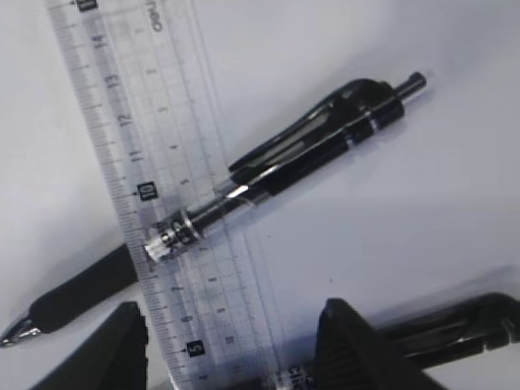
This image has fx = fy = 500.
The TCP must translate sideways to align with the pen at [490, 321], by 0.079 metres to the right.
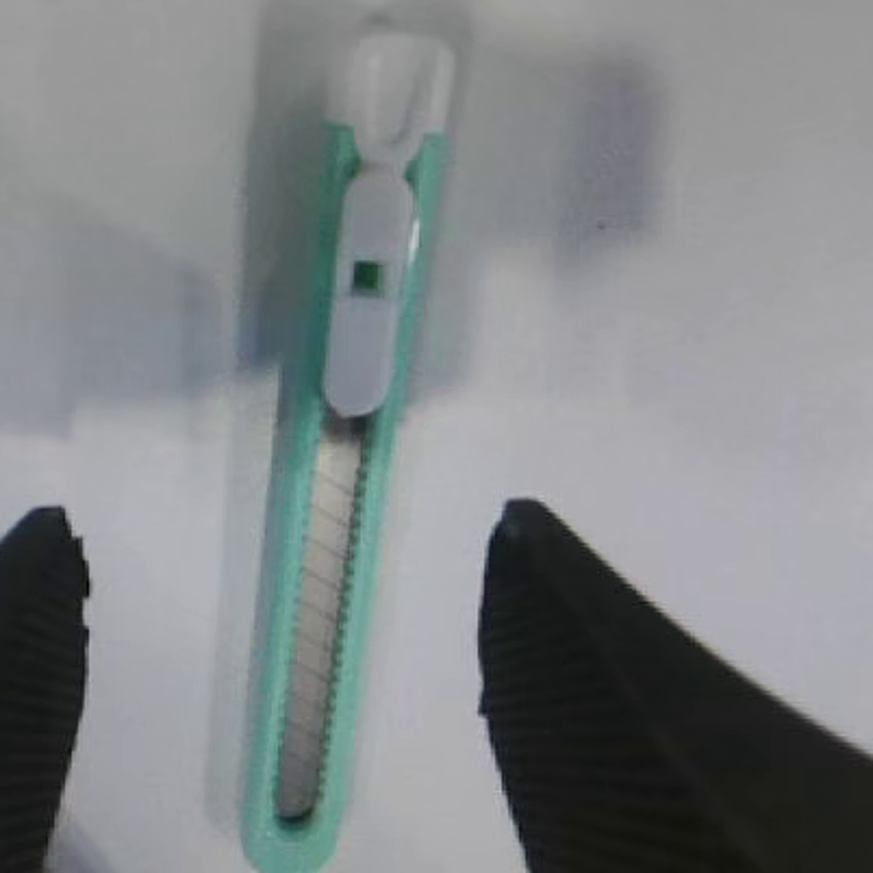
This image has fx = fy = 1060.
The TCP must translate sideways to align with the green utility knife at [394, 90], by 0.015 metres to the right.
